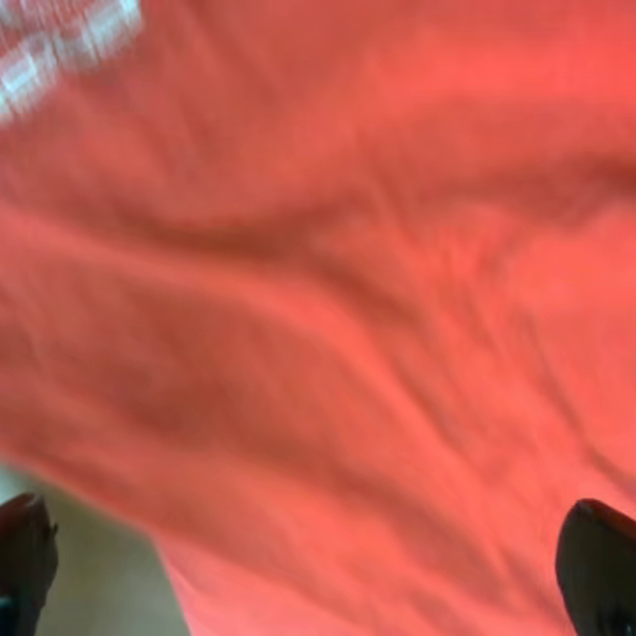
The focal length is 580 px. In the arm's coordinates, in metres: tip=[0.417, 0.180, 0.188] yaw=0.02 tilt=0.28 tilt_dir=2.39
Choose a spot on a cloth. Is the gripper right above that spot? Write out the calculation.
Cloth: at (368, 274)
Spot straight below the gripper: (389, 296)
Offset right in the picture: about -0.011 m
Offset up in the picture: about 0.010 m
Picture right, in the arm's axes = (cos(yaw), sin(yaw)) = (cos(0.02), sin(0.02)) = (1.000, 0.020)
Picture up, in the arm's axes = (-sin(yaw), cos(yaw)) = (-0.020, 1.000)
Move = offset right * picture right + offset up * picture up = -0.011 * (1.000, 0.020) + 0.010 * (-0.020, 1.000) = (-0.011, 0.010) m
Target = tip + move = (0.417, 0.180) + (-0.011, 0.010) = (0.406, 0.190) m
Distance to move = sqrt((-0.011)^2 + 0.010^2) = 0.015 m
Lined up (within 0.02 m)? 0.015 < 0.02, so yes
